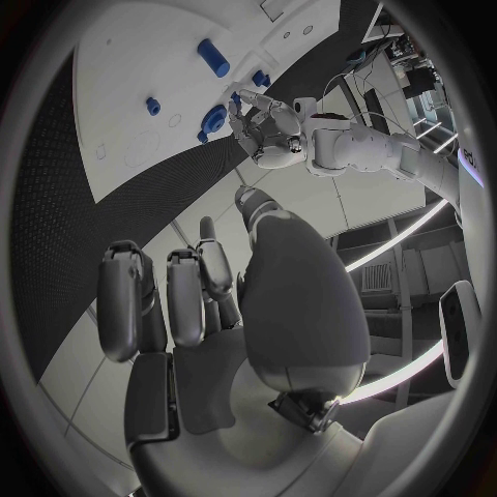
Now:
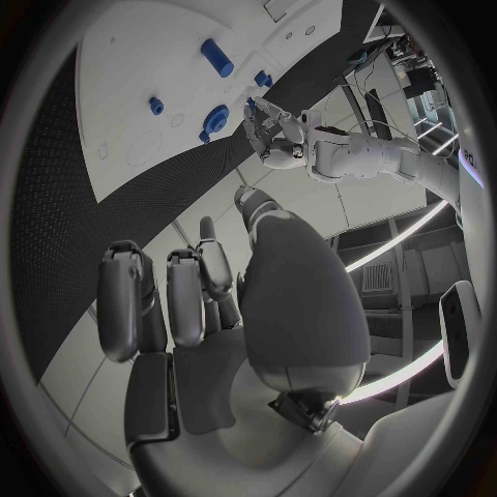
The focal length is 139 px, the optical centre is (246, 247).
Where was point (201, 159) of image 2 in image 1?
[199, 160]
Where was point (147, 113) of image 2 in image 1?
[144, 113]
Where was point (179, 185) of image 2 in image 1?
[178, 186]
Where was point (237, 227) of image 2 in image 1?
[237, 227]
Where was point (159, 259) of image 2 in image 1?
[159, 259]
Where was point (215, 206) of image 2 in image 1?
[215, 206]
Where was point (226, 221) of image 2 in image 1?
[225, 221]
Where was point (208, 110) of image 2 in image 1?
[206, 110]
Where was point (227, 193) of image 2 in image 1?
[226, 193]
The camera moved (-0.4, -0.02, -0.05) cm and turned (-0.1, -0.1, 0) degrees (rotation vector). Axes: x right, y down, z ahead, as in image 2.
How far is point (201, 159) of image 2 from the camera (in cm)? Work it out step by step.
Match in image 1: (199, 160)
Lens distortion: too large to triangulate
Depth by eye: about 43.3 cm
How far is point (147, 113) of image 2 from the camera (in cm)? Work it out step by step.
Match in image 1: (144, 113)
Lens distortion: too large to triangulate
Depth by eye: about 11.7 cm
